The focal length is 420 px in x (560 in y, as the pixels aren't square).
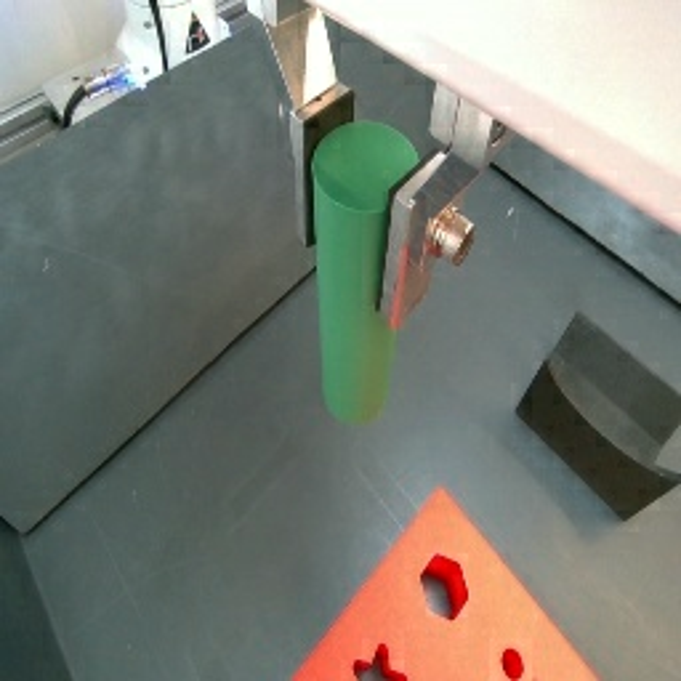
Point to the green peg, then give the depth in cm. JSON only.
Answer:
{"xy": [355, 280], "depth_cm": 13.7}

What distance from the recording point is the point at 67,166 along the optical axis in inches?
14.37

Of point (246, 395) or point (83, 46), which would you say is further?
point (83, 46)

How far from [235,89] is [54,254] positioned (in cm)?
21.6

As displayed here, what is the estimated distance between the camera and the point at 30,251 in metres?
0.352

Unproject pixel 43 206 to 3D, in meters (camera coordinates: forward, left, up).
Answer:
(0.357, 0.250, 0.089)

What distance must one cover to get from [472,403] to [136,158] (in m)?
0.378

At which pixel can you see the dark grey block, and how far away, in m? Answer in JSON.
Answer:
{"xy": [605, 410], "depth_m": 0.423}

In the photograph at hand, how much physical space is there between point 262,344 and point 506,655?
310mm

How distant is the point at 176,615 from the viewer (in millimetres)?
342

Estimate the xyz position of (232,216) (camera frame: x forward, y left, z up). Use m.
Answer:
(0.445, 0.107, 0.102)

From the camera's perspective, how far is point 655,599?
0.351m

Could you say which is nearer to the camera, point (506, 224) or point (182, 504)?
point (182, 504)

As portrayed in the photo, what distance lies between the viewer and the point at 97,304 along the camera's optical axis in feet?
1.250

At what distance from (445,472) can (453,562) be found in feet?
0.289

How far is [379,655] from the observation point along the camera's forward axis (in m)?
0.304

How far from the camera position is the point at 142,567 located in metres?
0.358

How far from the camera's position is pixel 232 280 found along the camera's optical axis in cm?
44.9

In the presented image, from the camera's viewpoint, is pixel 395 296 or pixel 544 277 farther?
pixel 544 277

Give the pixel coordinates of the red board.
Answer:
(445, 607)
